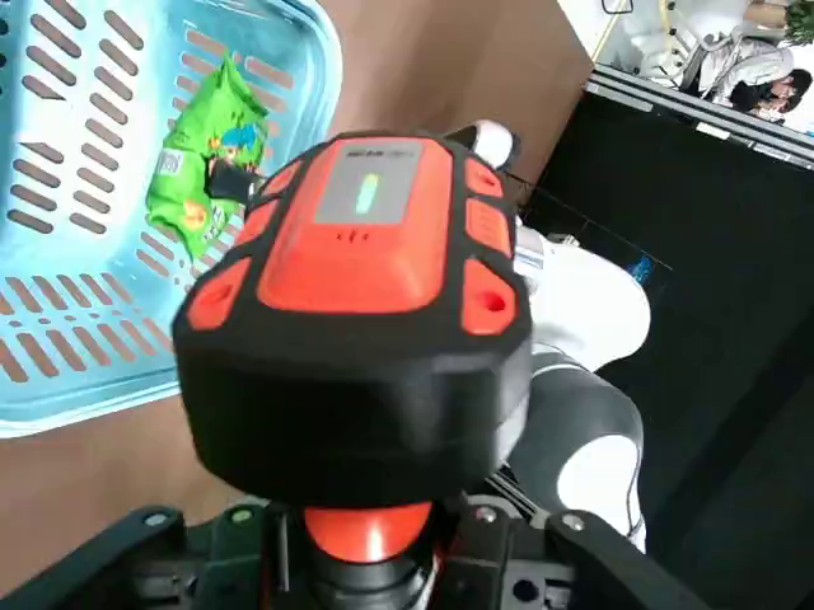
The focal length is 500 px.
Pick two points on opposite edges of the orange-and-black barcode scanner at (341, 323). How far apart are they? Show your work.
Physical size: about 5.7 cm
Opposite edges: (176, 348), (527, 296)
Size in the image = sqrt((527 - 176)^2 + (348 - 296)^2) = 355 px
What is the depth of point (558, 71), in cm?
110.4
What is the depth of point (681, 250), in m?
1.187
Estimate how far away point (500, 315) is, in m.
0.078
